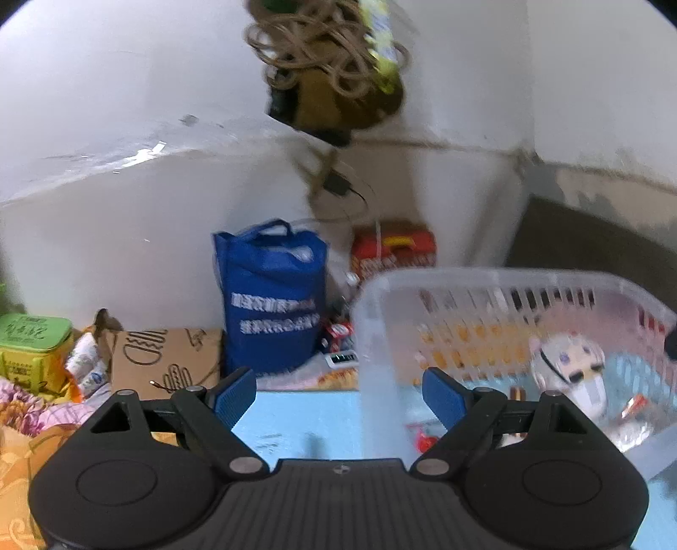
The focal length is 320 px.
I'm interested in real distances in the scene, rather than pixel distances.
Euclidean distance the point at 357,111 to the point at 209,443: 0.606 m
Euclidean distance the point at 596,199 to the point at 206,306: 1.316 m
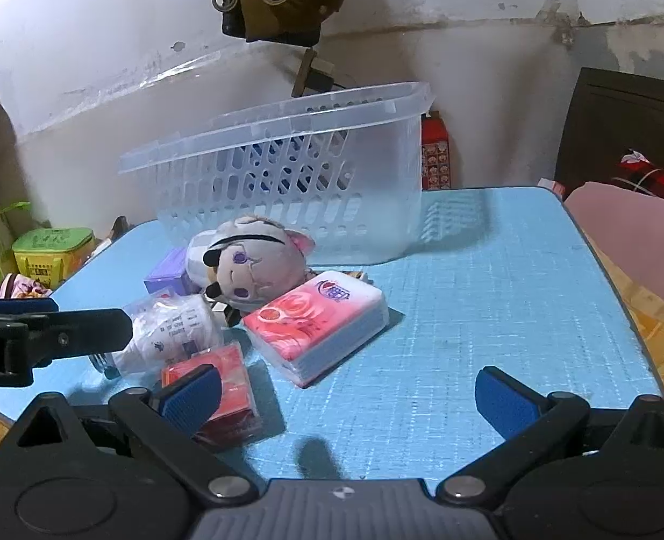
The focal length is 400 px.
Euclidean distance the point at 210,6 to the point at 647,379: 1.157 m
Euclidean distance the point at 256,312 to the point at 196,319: 0.038 m
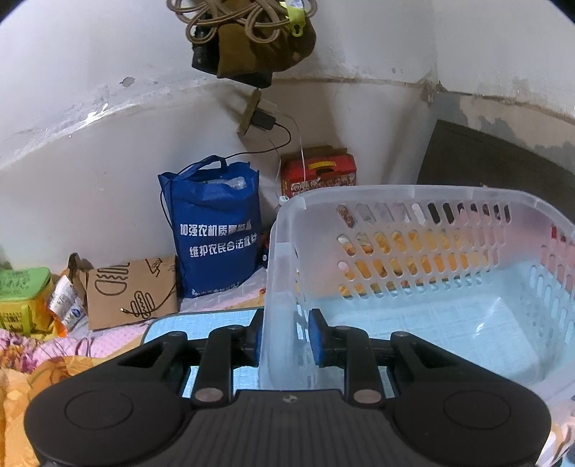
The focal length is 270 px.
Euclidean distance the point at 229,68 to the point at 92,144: 0.428 m
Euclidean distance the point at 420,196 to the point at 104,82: 0.766 m
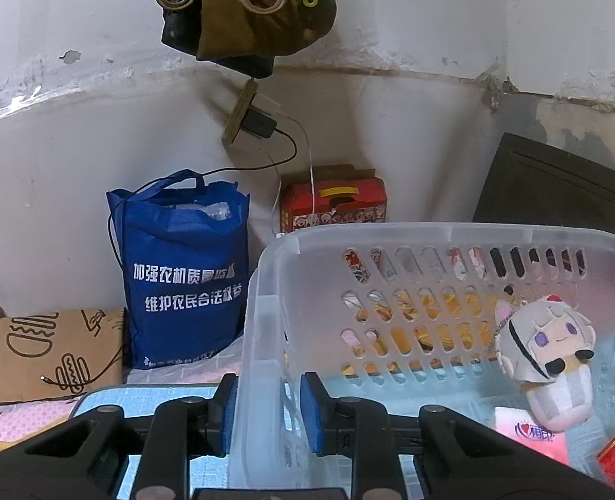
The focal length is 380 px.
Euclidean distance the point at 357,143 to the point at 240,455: 0.901 m
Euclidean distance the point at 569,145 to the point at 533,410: 1.054 m
